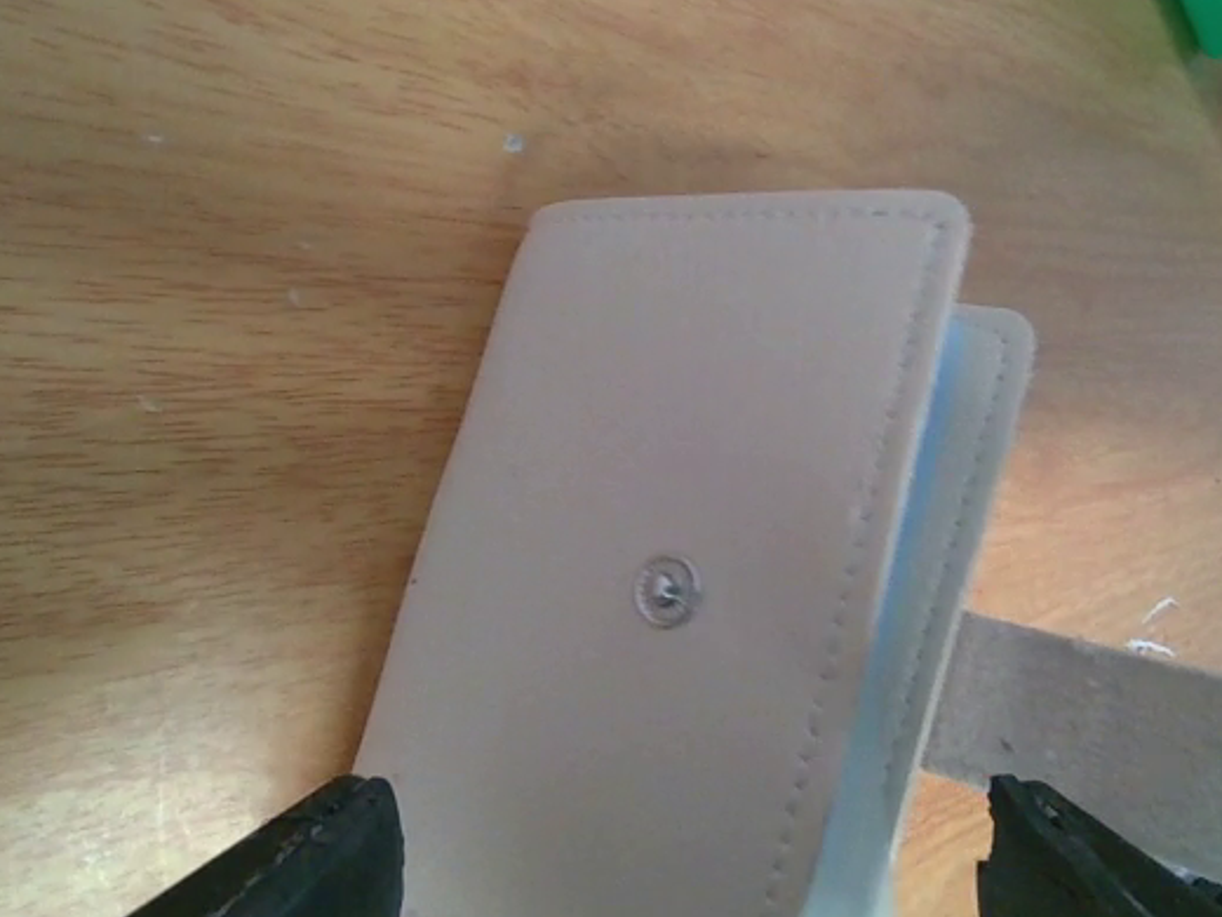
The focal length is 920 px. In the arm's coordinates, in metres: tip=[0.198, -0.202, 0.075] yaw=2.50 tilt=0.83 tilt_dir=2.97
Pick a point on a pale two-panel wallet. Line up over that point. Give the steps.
Pale two-panel wallet: at (673, 673)
Going straight down, the gripper lands at: (518, 745)
Error right in the image ≈ 0.012 m
Error up in the image ≈ 0.011 m
Image right, in the arm's axes = (cos(yaw), sin(yaw)) = (cos(2.50), sin(2.50)) = (-0.801, 0.598)
Image up, in the arm's axes = (-sin(yaw), cos(yaw)) = (-0.598, -0.801)
Move = error right × image right + error up × image up = 0.012 × (-0.801, 0.598) + 0.011 × (-0.598, -0.801) = (-0.016, -0.002) m
New position = tip + move = (0.198, -0.202) + (-0.016, -0.002) = (0.182, -0.204) m
Length of the move = √((-0.016)² + (-0.002)²) = 0.016 m
Lined up already (within 0.02 m)? 0.016 < 0.02, so yes
